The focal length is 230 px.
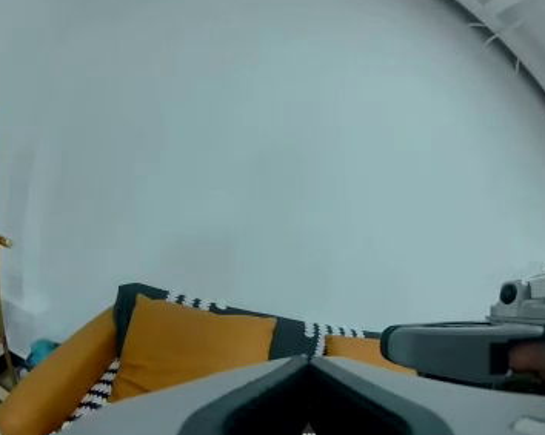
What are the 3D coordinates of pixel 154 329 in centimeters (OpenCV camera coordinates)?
(-42.1, 37.8, 72.1)

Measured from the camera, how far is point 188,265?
0.943 metres

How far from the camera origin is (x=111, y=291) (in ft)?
2.968

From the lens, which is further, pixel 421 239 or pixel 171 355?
pixel 421 239

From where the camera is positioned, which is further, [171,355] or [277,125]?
[277,125]

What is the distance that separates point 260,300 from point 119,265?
631 mm

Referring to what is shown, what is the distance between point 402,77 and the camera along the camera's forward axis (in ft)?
3.317

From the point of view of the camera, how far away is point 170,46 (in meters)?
0.880

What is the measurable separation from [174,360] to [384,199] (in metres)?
1.086

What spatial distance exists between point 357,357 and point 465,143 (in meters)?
1.328

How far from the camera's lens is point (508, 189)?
111.8 cm

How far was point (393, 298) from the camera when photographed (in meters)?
1.036

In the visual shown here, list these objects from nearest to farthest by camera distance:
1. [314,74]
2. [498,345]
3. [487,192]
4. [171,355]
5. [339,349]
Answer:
[498,345], [171,355], [339,349], [314,74], [487,192]

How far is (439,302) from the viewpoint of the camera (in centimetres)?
107.0

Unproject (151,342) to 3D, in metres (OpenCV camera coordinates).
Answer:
(-0.422, 0.409, 0.688)

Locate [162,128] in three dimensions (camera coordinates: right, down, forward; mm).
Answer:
(-452, -367, 907)

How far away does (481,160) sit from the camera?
1.080 metres

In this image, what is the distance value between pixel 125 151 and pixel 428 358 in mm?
1114

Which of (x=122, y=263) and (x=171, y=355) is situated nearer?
(x=171, y=355)

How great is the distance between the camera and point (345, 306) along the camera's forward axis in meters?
1.013

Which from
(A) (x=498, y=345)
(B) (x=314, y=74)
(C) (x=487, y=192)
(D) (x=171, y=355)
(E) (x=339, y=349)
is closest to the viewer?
(A) (x=498, y=345)

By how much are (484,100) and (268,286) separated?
5.745 ft

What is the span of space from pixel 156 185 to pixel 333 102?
0.835 m
